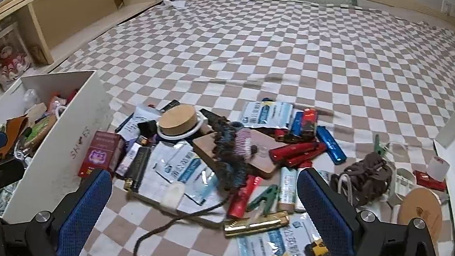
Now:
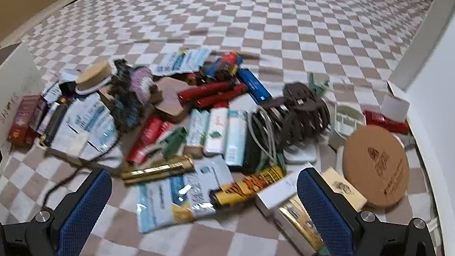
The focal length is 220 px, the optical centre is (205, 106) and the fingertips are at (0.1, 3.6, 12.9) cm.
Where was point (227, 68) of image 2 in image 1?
[312, 129]
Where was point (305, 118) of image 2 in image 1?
[377, 184]
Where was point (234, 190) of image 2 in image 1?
[324, 244]
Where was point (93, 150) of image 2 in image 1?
[192, 203]
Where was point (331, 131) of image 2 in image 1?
[391, 191]
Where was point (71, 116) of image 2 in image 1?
[159, 163]
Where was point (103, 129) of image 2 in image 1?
[202, 183]
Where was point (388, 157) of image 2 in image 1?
[429, 214]
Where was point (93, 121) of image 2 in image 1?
[187, 173]
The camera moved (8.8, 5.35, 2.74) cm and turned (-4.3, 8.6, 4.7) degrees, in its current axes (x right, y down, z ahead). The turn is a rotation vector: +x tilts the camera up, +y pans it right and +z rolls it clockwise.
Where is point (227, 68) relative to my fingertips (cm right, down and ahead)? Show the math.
Match in image 1: (312, 129)
Lens distortion: too large to triangulate
Estimated depth ≈ 30.8 cm
Right of the camera = (x - centre x) * depth / focal length = (227 - 205) * 30.8 / 220 = 3.1 cm
Down from the camera = (y - centre y) * depth / focal length = (68 - 106) * 30.8 / 220 = -5.3 cm
From the fingertips = (right, down, depth) - fingertips = (3.1, -5.3, 30.8) - (0.1, 3.6, 12.9) = (3.0, -8.9, 17.9) cm
Between the fingers? no
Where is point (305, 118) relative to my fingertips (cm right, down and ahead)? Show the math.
Match in image 1: (377, 184)
Lens distortion: too large to triangulate
Estimated depth ≈ 21.0 cm
Right of the camera ≈ 10.3 cm
Down from the camera ≈ 1.2 cm
From the fingertips = (right, down, depth) - fingertips = (10.3, 1.2, 21.0) - (0.1, 3.6, 12.9) = (10.2, -2.4, 8.1) cm
Between the fingers? no
